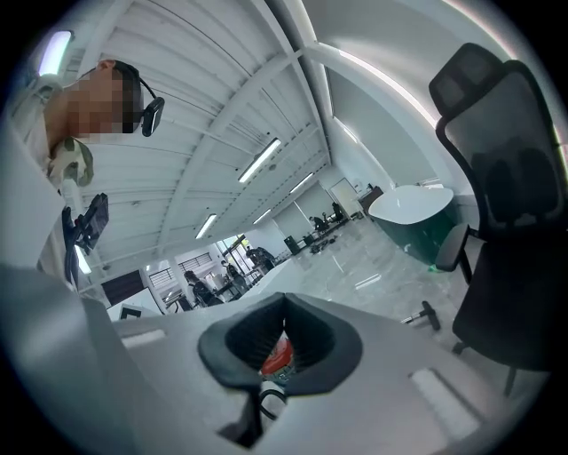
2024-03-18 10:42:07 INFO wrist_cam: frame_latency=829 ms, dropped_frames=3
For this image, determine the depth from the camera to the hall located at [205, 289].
about 2.39 m
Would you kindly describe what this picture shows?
A fisheye view over a dark gripper holding something reddish shows a large white office-like room with a black office chair, a green and white tub, a person with a blurred face at the left, and desks and people in the background.
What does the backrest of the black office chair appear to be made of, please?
The backrest appears to be made of dark mesh stretched over a black frame.
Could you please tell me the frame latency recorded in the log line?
829 ms
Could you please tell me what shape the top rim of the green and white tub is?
The rim of the tub is a rounded oval.
